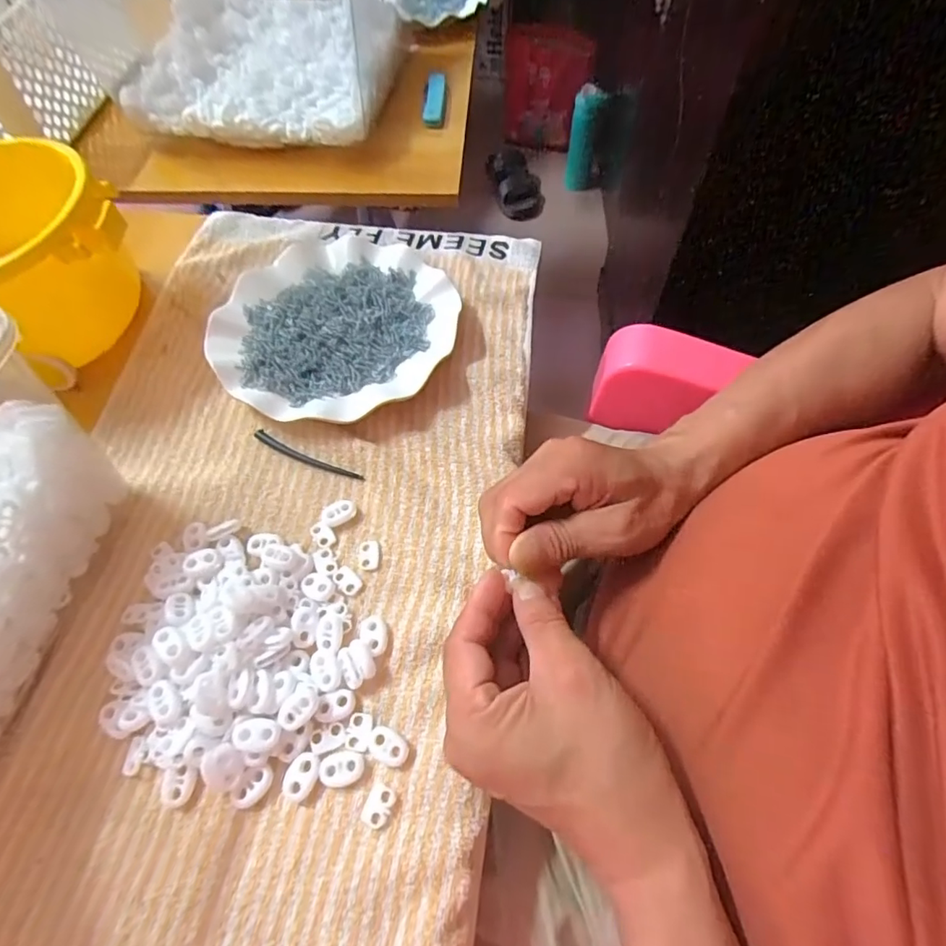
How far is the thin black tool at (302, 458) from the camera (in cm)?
36.0
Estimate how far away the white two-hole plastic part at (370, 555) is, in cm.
32.4
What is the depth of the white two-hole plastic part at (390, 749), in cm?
27.1
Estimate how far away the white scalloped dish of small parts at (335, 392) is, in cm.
40.2
